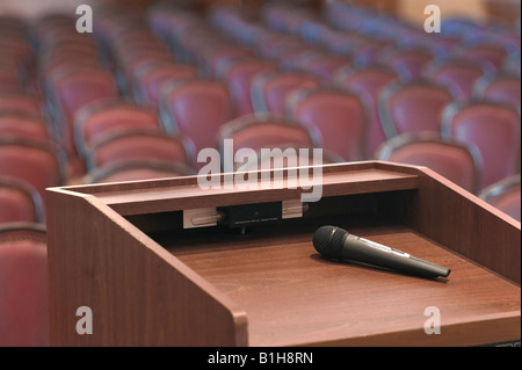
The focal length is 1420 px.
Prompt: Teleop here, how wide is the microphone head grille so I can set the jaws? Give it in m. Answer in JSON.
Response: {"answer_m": 0.04}

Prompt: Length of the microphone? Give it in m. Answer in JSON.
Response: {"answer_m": 0.17}

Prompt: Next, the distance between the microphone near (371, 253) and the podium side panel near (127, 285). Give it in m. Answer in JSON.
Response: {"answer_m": 0.31}

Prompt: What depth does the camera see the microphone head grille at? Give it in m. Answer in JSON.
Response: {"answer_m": 1.77}

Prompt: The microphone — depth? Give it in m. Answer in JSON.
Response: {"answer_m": 1.75}

